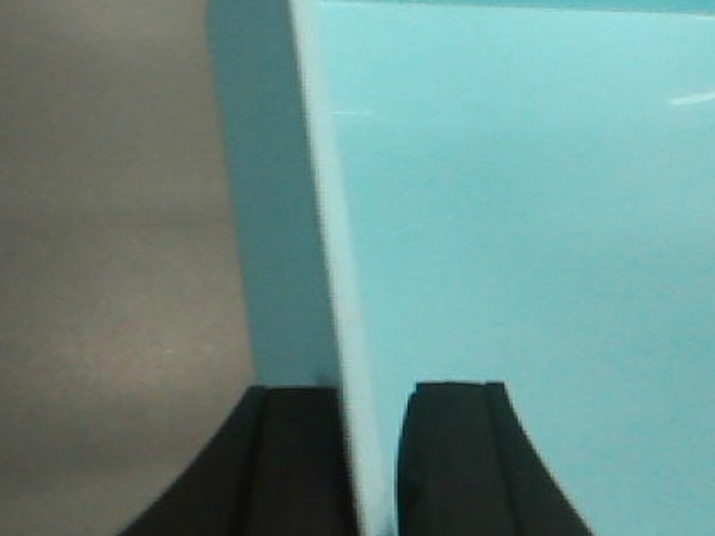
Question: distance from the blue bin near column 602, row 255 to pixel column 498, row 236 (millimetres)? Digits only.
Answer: 30

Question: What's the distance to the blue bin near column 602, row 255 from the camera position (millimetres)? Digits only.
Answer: 230

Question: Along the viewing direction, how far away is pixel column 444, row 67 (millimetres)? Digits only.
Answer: 236

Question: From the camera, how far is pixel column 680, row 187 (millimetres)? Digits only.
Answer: 243

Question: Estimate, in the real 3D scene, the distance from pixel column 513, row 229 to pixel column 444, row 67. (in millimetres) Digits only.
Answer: 51

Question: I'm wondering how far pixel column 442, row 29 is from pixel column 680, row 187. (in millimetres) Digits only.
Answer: 83

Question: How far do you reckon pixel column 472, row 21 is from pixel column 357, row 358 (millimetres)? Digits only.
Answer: 164

